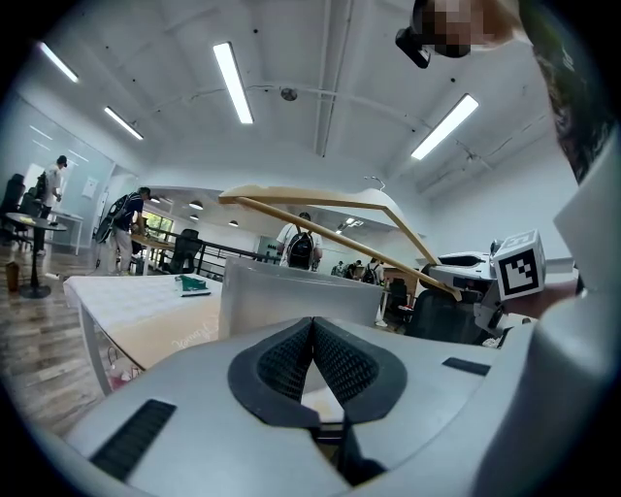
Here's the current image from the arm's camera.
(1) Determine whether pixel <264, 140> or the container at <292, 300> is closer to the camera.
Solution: the container at <292, 300>
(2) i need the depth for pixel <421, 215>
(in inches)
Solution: 127.2in
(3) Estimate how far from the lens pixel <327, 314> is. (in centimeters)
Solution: 25.1cm
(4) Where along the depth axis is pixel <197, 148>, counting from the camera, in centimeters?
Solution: 313.4cm
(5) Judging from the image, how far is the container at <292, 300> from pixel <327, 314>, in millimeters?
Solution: 79mm
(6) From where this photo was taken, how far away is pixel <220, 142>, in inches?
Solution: 124.2in
